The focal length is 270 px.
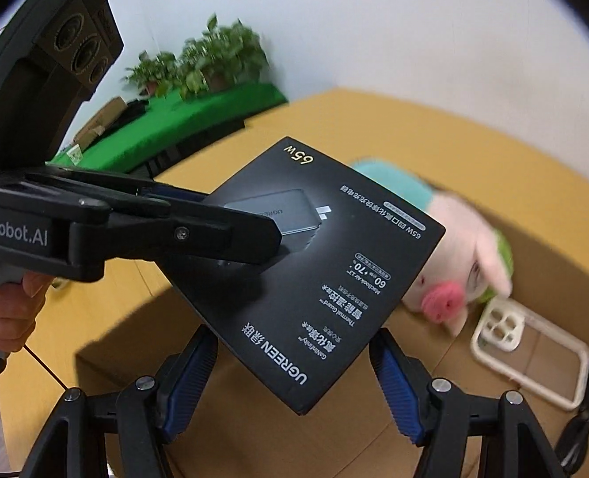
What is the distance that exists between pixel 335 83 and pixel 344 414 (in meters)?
0.96

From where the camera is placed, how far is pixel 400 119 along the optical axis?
571mm

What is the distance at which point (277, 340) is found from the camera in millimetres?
91

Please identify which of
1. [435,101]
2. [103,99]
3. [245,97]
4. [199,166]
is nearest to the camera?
[199,166]

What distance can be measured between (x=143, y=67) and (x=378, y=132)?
1.95 m

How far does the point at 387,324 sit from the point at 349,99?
695 millimetres

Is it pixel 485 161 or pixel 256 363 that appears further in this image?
pixel 485 161

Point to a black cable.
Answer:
(587, 404)

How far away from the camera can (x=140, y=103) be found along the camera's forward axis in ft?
3.83

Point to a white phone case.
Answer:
(530, 360)

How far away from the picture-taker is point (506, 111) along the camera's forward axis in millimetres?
471

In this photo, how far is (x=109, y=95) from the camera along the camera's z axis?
156.9 centimetres

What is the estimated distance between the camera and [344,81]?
0.81m

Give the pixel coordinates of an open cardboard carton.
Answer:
(578, 267)

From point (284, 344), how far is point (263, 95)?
3.812ft

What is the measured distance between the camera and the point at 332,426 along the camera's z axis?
17.2 centimetres

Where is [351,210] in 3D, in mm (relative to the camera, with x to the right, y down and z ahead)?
(25, -12, 116)

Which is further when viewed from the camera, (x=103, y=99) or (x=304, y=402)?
(x=103, y=99)

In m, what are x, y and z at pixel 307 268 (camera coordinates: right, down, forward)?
(0.005, 0.011, 0.104)

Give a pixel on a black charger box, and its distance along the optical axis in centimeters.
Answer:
[313,267], 10.4 centimeters

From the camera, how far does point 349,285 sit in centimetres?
9.9
